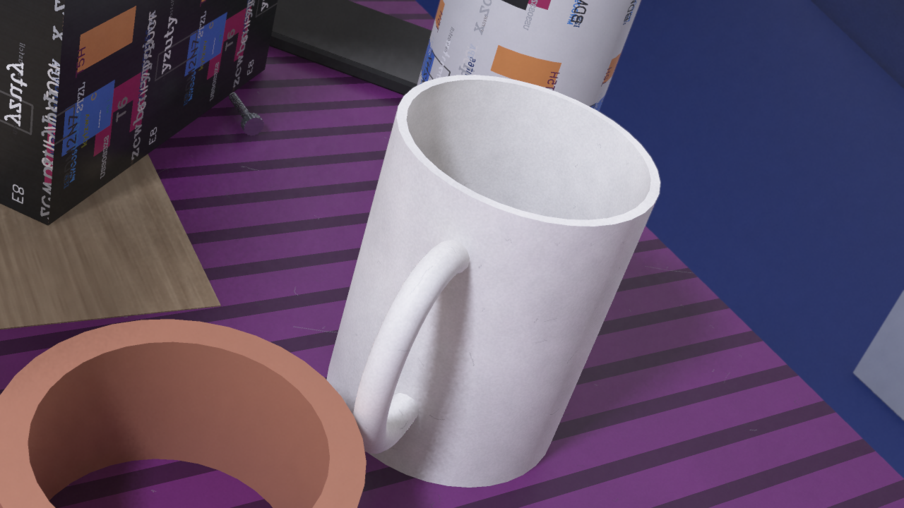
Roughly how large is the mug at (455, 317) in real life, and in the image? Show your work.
True span ≈ 13.4 cm
Opposite edges: (391, 466), (554, 91)
Span in pixels = √((554 - 391)² + (466 - 91)²) = 409 px
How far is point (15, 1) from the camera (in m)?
0.384
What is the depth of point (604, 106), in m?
2.635
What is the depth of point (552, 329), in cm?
34.3
